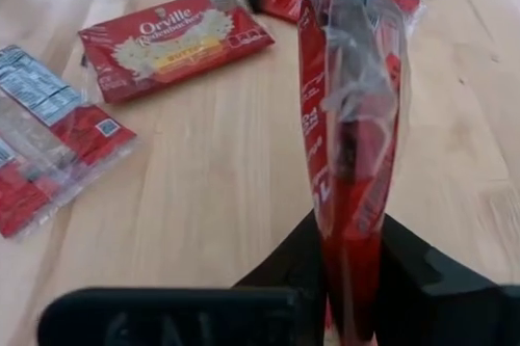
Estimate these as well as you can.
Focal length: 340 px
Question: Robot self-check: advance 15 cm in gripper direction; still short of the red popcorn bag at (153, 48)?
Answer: yes

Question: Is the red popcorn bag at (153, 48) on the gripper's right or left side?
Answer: left

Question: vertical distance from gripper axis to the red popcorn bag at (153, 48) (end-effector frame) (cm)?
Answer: up 5 cm

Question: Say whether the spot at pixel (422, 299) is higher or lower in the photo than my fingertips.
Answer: lower

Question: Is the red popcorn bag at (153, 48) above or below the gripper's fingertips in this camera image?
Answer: above

